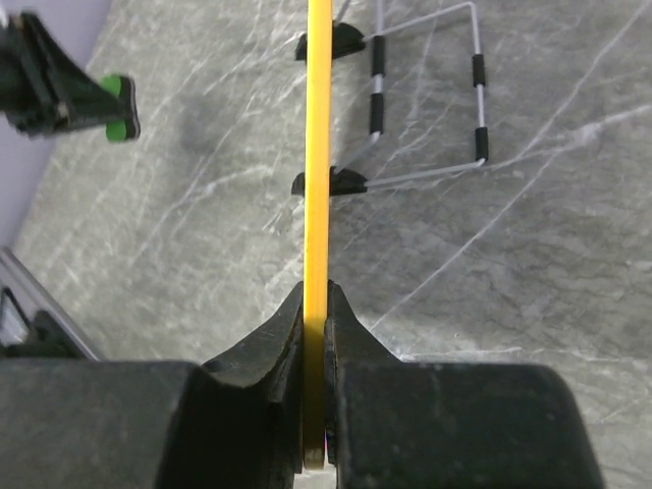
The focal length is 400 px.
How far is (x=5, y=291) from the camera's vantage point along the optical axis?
62.6 cm

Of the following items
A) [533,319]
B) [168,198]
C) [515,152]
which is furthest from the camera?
[168,198]

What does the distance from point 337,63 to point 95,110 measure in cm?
25.5

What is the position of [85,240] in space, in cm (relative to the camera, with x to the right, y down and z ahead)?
(-36.9, -0.3, 58.7)

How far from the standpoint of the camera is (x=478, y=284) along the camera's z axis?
31.7cm

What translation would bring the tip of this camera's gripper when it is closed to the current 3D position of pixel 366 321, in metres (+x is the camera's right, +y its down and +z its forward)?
(0.034, 0.052, 0.208)

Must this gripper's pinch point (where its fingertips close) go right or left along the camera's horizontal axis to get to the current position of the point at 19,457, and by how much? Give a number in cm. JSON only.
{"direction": "left", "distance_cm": 1.8}

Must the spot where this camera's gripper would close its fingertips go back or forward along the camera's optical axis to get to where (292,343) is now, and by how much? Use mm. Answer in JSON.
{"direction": "back", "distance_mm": 57}

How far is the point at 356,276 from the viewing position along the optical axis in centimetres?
36.8

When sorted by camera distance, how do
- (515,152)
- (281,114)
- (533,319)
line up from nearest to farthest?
(533,319)
(515,152)
(281,114)

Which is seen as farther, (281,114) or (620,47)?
(281,114)

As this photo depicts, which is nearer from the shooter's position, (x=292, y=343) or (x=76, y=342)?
(x=292, y=343)

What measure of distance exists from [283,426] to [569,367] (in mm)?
281

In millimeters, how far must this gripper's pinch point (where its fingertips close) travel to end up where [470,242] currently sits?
211

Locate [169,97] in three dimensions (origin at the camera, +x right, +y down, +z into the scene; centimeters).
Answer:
(-22.5, -19.9, 54.3)

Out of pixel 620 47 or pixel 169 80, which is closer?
pixel 620 47

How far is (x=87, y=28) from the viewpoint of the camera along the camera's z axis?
66.4cm

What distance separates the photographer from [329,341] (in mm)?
94

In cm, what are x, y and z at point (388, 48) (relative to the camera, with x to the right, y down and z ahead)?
(5.3, -19.0, 39.0)

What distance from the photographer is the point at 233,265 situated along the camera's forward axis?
0.441 m

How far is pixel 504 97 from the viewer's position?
329 millimetres

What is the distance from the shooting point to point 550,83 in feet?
1.029

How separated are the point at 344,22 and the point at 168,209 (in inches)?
11.97

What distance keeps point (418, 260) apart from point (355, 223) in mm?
71

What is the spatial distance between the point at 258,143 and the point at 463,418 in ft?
1.476

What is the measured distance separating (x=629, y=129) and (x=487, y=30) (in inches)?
5.66

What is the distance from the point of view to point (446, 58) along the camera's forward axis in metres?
0.359
